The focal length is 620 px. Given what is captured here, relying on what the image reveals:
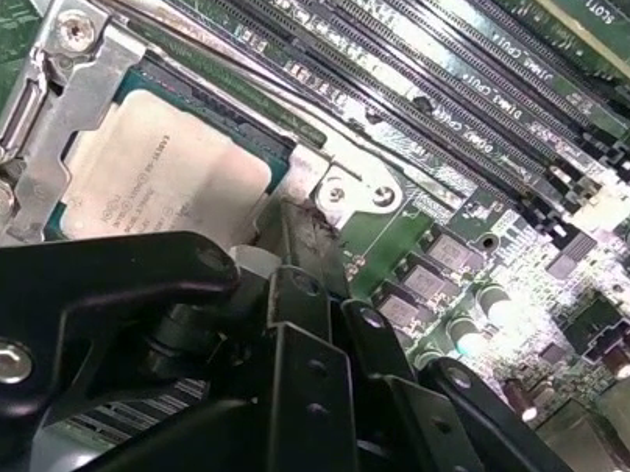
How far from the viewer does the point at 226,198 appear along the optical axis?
150 mm

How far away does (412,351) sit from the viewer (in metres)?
0.18

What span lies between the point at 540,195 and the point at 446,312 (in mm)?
42

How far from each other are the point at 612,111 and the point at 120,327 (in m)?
0.12

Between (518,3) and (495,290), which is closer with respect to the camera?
(518,3)

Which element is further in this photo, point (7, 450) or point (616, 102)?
point (616, 102)

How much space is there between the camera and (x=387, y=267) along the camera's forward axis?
171mm

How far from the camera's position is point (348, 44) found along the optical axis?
14.4 centimetres

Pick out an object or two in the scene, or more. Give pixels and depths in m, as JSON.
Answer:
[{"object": "cpu", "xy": [170, 178], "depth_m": 0.146}]

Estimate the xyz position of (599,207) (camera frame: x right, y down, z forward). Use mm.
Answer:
(65, -6, 150)

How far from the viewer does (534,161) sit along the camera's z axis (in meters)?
0.16

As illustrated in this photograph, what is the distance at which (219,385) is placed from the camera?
10.6cm

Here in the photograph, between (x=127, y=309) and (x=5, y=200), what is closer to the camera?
(x=127, y=309)

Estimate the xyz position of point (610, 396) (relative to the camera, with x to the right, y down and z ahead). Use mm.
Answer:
(89, 49, 193)

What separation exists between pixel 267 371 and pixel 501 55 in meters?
0.10

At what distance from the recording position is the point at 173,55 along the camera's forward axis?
0.14 meters

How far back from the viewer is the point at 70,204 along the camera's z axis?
147 mm

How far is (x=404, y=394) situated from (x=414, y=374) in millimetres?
16
